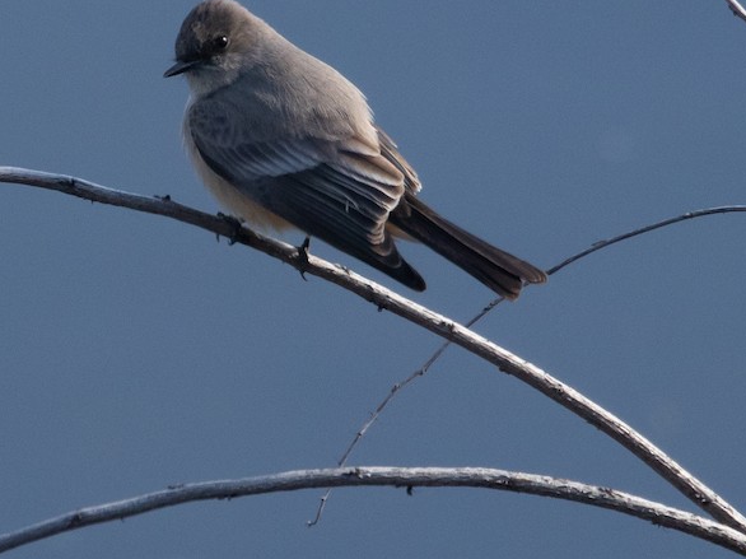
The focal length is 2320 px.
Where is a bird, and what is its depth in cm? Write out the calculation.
Pixel: (312, 152)
Edge pixels: (178, 45), (511, 298)
Span in pixels = √((511 − 178)² + (298 − 45)²) = 418 px
Real span ≈ 15.5 cm
Distance = focal length × real span ÷ span in pixels = 2320 × 15.5 ÷ 418 = 86.0 cm
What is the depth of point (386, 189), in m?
0.841
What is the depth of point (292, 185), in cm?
84.1
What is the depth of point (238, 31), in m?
0.913
